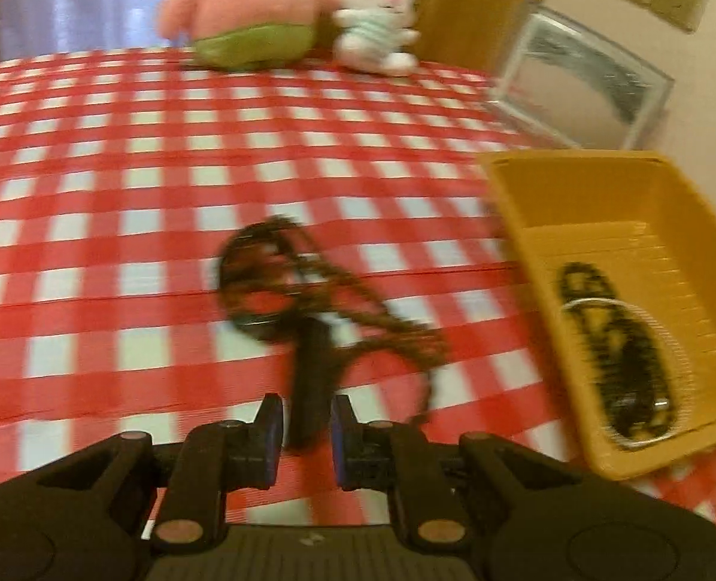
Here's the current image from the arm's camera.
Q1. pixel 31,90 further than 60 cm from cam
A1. No.

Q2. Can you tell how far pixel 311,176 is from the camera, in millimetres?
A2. Estimated at 359 mm.

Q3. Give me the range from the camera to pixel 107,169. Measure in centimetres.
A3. Roughly 31.1 cm from the viewpoint.

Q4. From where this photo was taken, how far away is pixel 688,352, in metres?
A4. Somewhere near 0.277 m.

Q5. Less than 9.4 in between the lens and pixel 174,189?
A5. No.

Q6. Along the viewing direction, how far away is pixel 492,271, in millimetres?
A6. 330 mm, roughly.

